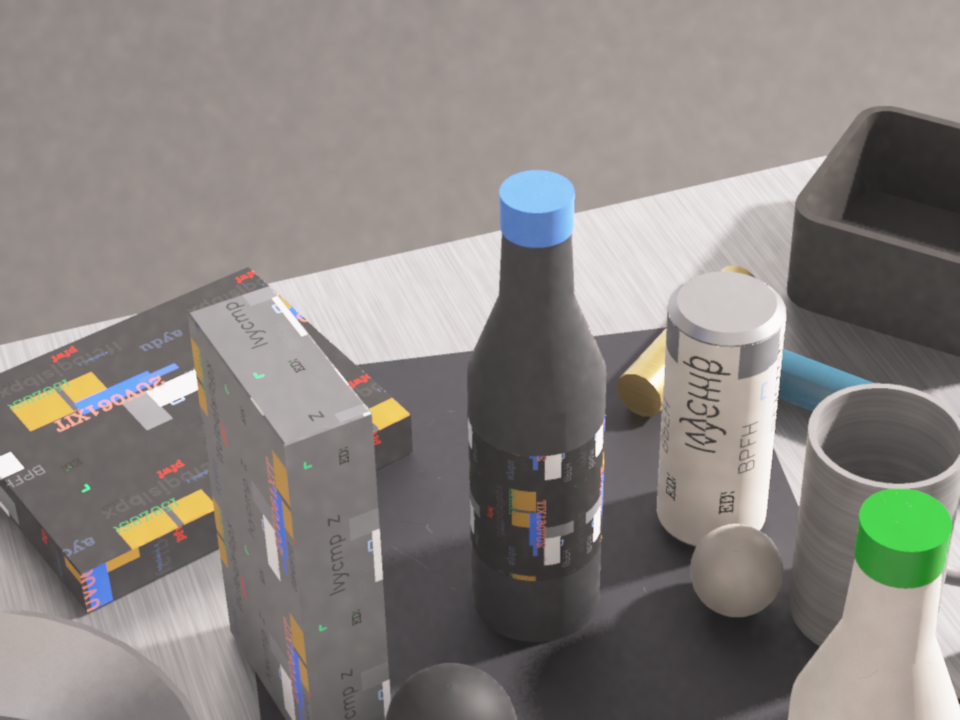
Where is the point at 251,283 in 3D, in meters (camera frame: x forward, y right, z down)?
(1.111, -0.125, -0.042)

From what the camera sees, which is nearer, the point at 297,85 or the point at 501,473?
the point at 501,473

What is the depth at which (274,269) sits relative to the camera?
2.637 meters

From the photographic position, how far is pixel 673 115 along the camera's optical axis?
114.43 inches

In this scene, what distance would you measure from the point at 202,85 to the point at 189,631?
2123mm

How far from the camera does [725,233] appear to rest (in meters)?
1.188

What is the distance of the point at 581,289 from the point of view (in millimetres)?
1148

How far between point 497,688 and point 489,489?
3.48 inches

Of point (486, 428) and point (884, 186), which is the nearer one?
point (486, 428)

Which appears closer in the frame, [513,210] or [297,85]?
[513,210]

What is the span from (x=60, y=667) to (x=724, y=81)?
2.215 metres

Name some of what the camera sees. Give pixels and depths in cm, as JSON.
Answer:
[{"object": "bottle", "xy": [536, 427], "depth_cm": 85.7}, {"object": "box", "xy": [293, 509], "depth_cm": 78.6}]

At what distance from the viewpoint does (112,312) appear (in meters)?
2.573

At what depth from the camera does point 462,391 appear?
1.079 metres

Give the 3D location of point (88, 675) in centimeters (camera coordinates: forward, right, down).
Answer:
(89.2, -17.1, 13.8)

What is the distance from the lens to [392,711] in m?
0.853

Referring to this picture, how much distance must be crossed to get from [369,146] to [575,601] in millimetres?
1978

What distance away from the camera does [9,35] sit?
10.200 ft
